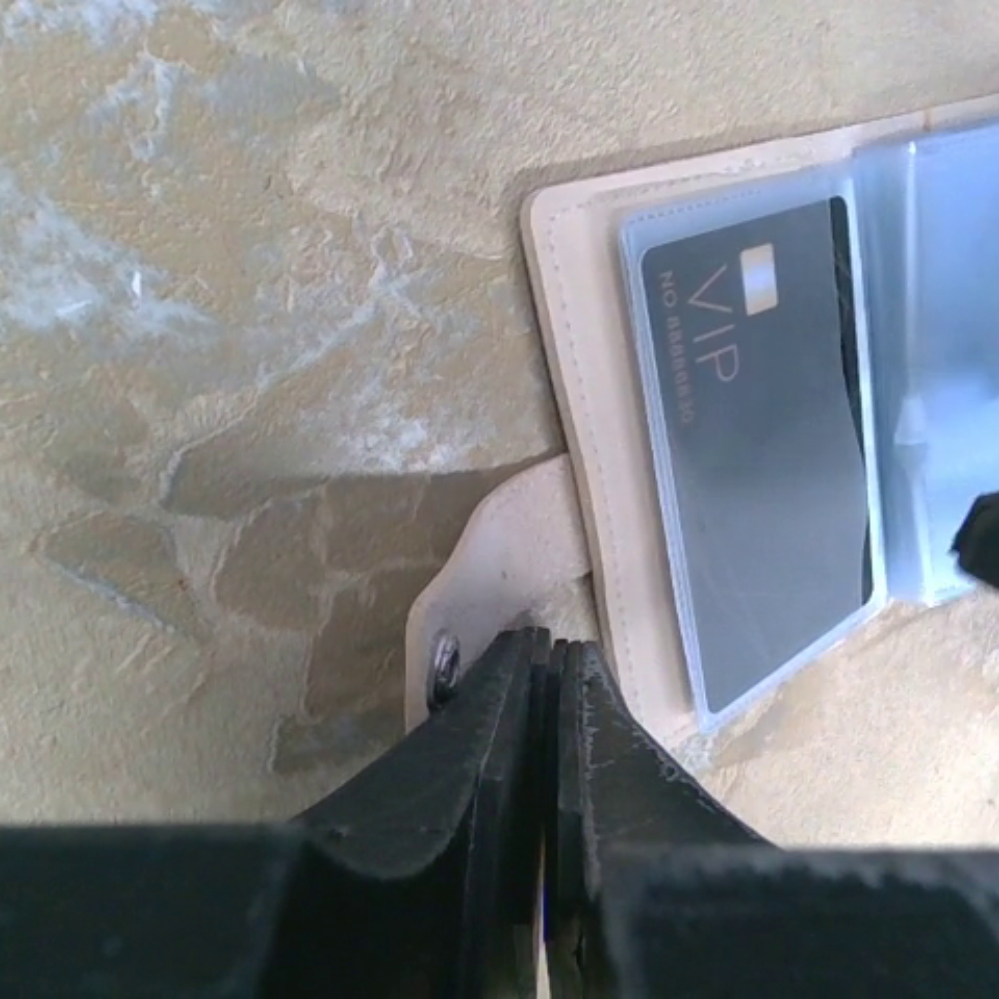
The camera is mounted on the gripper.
**Question:** Align with the dark credit card at pixel (748, 282): left or right?
**Answer:** The dark credit card at pixel (748, 282)? right.

